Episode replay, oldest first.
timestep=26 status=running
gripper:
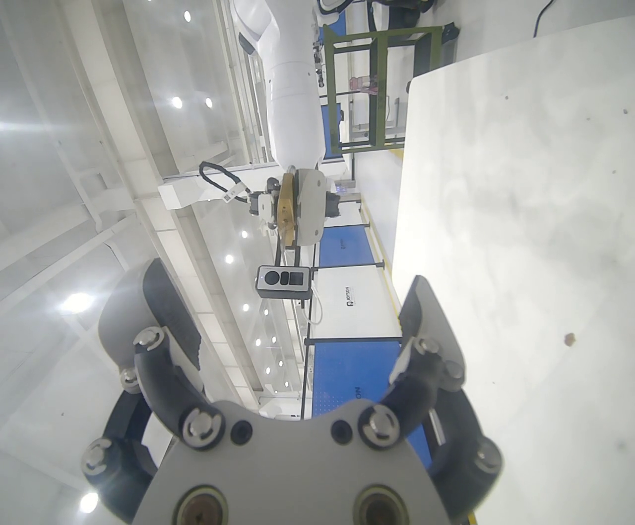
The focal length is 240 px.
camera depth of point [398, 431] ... 0.06 meters
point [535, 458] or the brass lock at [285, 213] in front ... The brass lock at [285, 213]
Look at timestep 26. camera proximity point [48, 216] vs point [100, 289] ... Point [48, 216]
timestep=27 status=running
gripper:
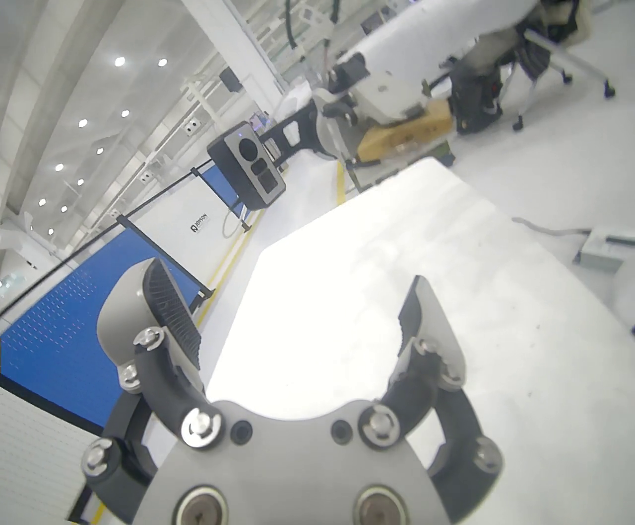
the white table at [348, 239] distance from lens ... 0.56 meters
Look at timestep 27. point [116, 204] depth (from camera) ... 4.58 meters
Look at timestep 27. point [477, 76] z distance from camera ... 1.45 meters
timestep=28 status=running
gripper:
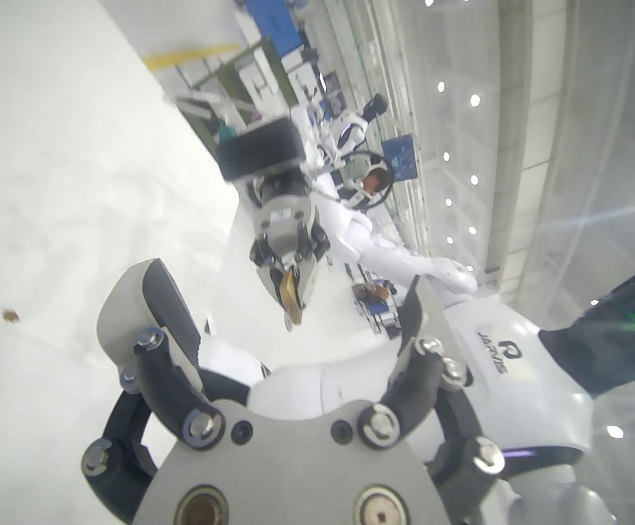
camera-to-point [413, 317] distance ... 0.10 meters
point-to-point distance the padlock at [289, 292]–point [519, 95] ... 5.09 meters
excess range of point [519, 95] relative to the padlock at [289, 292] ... 2.97 meters
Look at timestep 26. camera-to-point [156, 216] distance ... 3.56 meters
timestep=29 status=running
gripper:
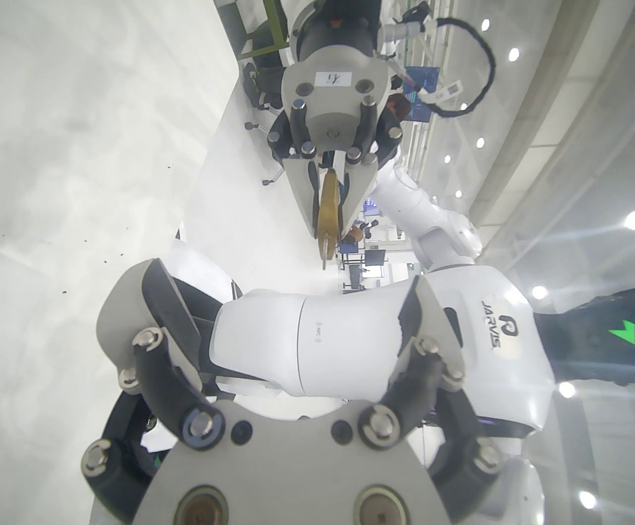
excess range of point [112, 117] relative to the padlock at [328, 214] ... 0.12 meters
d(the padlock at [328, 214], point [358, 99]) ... 0.08 meters
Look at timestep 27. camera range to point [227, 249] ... 3.31 meters
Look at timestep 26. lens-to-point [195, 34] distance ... 3.69 meters
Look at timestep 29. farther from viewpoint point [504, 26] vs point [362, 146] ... Point [504, 26]
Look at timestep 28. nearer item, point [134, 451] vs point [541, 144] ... Point [134, 451]
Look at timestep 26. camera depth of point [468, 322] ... 0.37 meters
